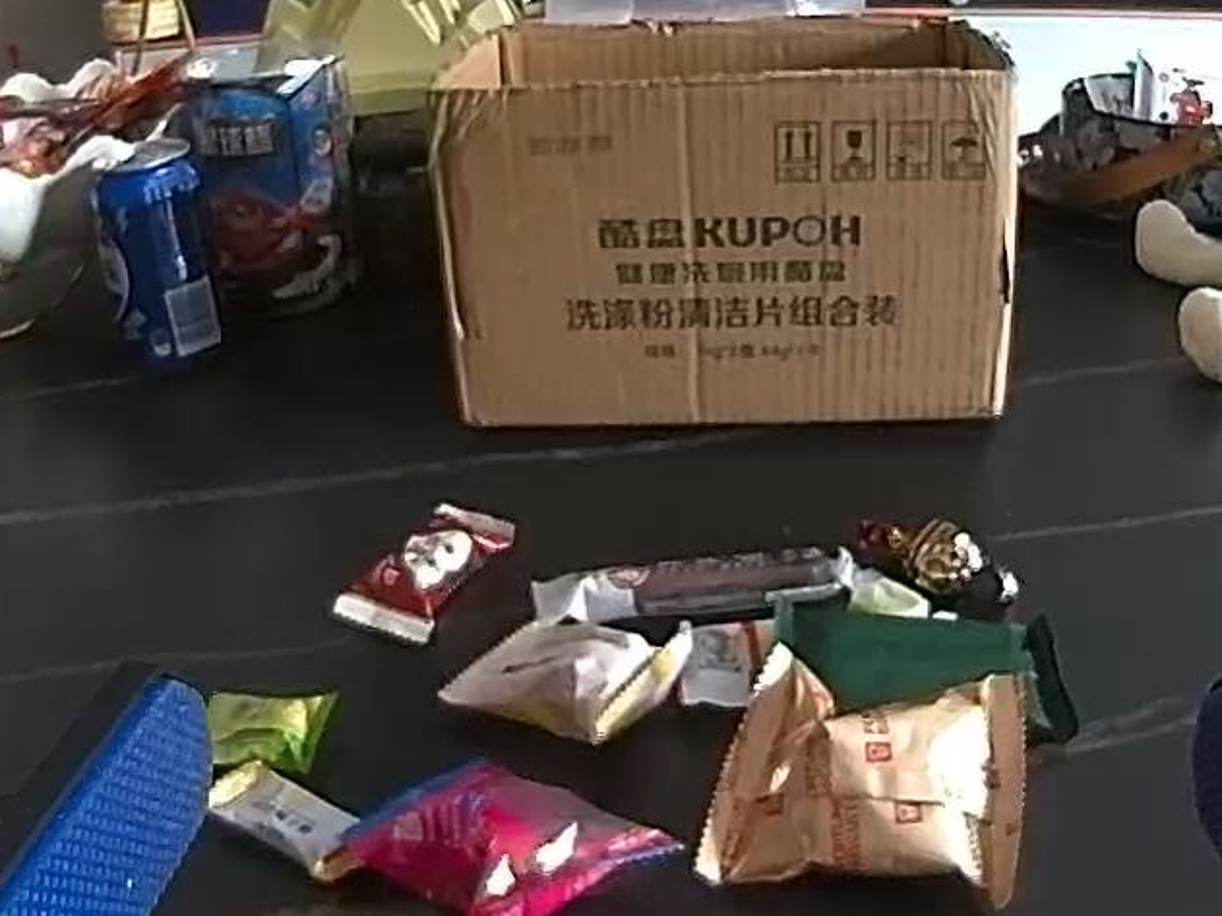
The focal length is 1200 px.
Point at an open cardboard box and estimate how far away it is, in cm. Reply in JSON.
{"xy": [727, 231], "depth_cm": 46.7}
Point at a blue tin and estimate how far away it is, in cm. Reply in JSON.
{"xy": [281, 183], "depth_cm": 62.0}
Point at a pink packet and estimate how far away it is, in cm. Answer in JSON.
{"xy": [523, 845], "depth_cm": 27.2}
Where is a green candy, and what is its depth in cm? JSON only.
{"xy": [266, 729], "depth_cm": 33.0}
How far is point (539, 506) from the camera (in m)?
0.466
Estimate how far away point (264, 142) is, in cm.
60.7
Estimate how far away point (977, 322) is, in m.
0.478
